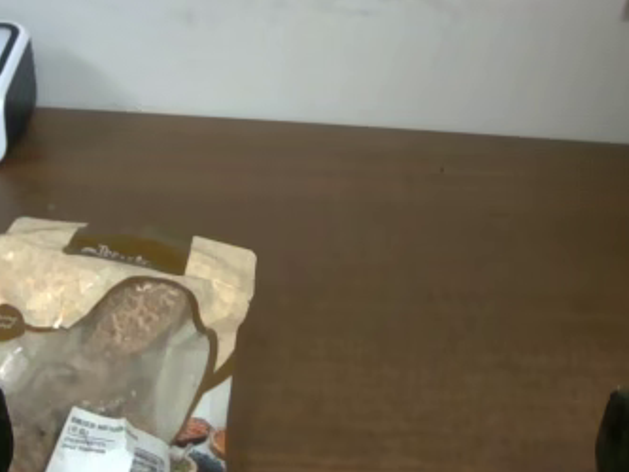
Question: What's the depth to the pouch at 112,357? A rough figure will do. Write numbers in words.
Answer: Thirty centimetres

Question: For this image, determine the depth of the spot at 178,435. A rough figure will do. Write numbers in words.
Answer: Twenty-nine centimetres

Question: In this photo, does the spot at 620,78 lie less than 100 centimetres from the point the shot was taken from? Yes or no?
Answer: Yes

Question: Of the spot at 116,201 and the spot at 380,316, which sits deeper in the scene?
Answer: The spot at 116,201

